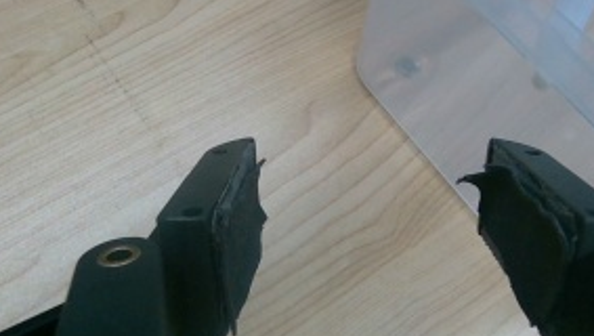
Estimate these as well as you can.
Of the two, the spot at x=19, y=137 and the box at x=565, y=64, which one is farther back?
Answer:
The spot at x=19, y=137.
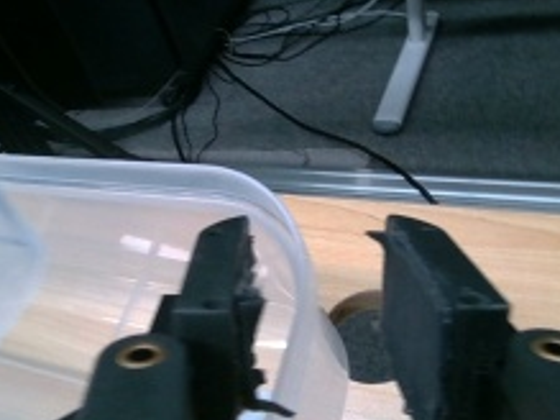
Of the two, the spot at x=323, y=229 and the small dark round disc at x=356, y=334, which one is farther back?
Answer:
The spot at x=323, y=229.
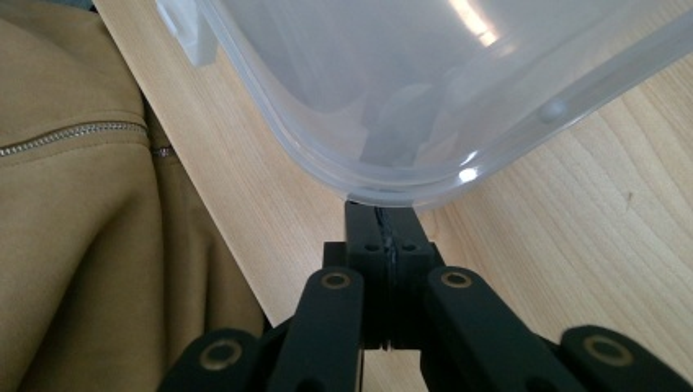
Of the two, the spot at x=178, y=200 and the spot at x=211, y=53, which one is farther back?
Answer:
The spot at x=178, y=200.
